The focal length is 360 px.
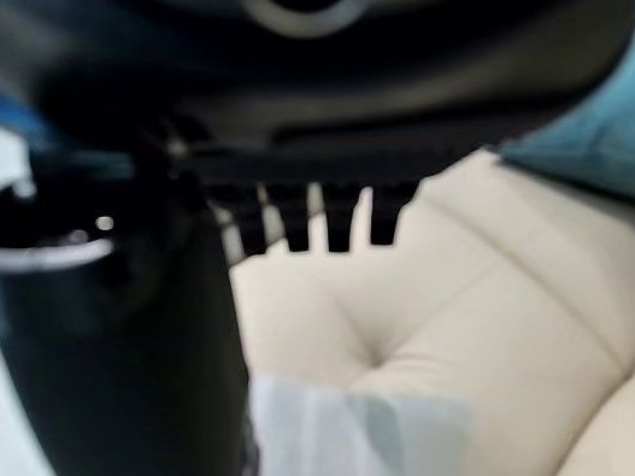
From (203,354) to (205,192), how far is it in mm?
32

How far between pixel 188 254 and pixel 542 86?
60 millimetres

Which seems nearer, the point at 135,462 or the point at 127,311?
the point at 127,311

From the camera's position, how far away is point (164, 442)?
79mm

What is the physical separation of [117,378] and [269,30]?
58 millimetres

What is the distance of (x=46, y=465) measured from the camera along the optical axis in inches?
2.88

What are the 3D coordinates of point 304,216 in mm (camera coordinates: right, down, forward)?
(-3, -6, 97)

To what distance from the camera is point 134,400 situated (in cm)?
6.6

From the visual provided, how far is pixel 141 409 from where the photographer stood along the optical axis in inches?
2.68

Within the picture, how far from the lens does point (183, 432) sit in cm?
8.0

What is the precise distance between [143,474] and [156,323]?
44 mm

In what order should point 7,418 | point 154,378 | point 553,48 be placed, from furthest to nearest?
point 7,418
point 154,378
point 553,48

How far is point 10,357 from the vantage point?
57 millimetres

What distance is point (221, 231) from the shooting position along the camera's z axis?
0.075 meters

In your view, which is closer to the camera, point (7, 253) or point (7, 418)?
point (7, 253)

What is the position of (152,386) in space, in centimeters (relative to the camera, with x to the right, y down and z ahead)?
(-2.9, 2.6, 6.5)

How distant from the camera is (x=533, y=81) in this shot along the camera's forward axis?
47 millimetres
